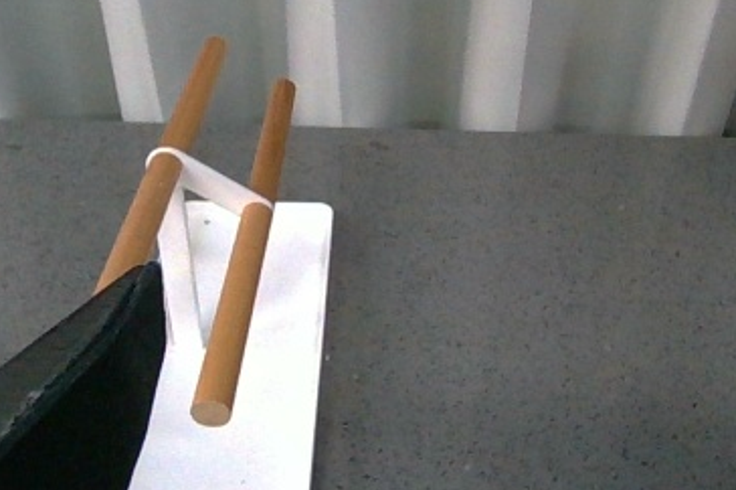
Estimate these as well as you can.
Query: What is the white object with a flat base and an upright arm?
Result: It is a stand that appears to be a rack or holder.
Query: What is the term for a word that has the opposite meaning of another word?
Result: An antonym
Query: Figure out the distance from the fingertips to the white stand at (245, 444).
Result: 13.4 inches
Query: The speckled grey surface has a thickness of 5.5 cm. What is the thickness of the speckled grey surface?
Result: 5.5 cm
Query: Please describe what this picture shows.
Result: The picture shows a white stand holding two brown rods on a speckled grey surface, with a dark object at the lower left and a pale ridged backdrop behind.
